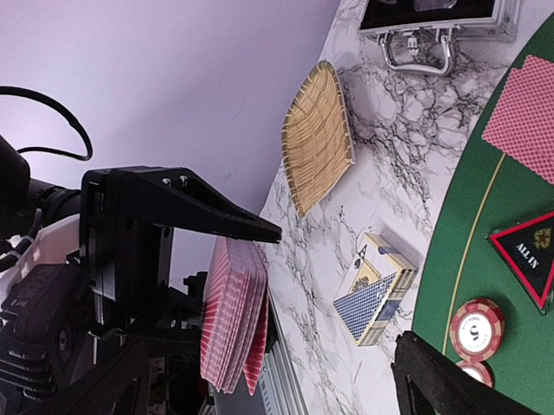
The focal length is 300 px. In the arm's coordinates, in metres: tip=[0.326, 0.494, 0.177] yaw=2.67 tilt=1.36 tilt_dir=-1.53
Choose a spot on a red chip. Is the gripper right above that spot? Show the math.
Red chip: pixel (478, 322)
Going straight down, the gripper lands at: (273, 356)
Gap right in the image ≈ -0.002 m
Gap up in the image ≈ 0.009 m
Image right, in the arm's axes = (cos(yaw), sin(yaw)) = (cos(2.67), sin(2.67)) = (-0.891, 0.454)
Image up, in the arm's axes = (-sin(yaw), cos(yaw)) = (-0.454, -0.891)
Move = gap right × image right + gap up × image up = -0.002 × (-0.891, 0.454) + 0.009 × (-0.454, -0.891) = (-0.002, -0.009) m
Goal = tip + move = (0.326, 0.494) + (-0.002, -0.009) = (0.324, 0.485) m
Distance to move = √((-0.002)² + (-0.009)²) = 0.009 m
Lined up (within 0.02 m)? 0.009 < 0.02, so yes
